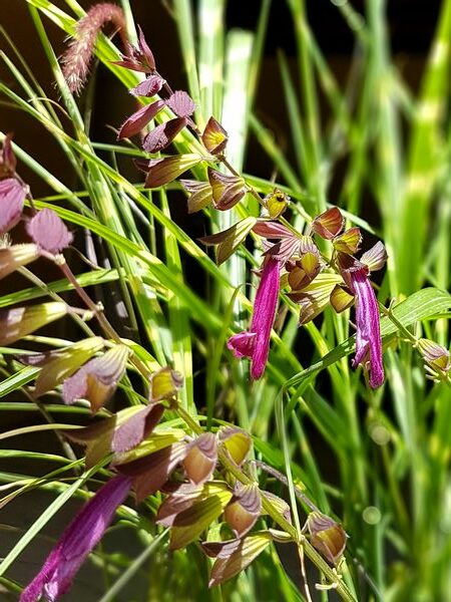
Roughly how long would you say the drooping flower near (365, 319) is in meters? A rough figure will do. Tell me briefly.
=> Roughly 0.03m.
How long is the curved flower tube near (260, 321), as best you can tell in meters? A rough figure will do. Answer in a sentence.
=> It measures roughly 0.03m.
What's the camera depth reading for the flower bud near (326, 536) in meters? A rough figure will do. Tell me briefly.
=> Roughly 0.29m.
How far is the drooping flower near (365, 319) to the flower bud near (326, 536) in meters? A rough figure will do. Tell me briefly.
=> Just about 0.05m.
